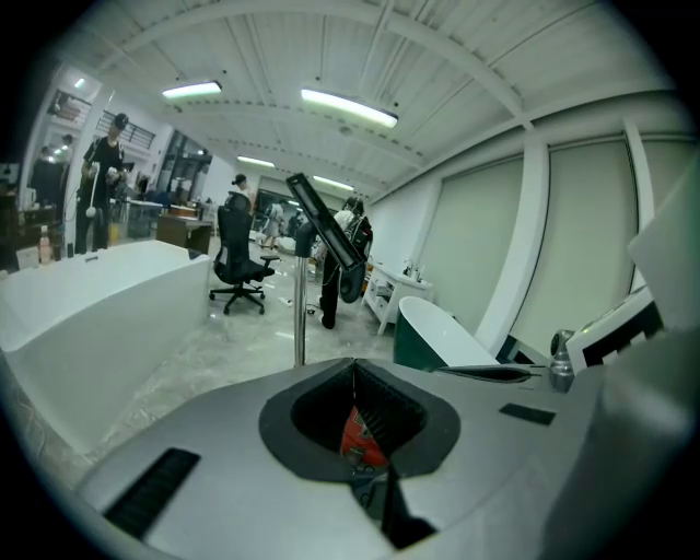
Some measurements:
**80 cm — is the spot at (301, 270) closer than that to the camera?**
Yep.

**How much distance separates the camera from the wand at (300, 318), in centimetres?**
Estimated at 41.2 cm.

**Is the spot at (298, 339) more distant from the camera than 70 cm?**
Nope.

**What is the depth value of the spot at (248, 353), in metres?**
Depth: 1.067 m.

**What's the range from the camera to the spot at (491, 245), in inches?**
Maybe 57.7 in.

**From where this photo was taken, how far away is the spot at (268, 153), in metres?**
Looks like 3.675 m.

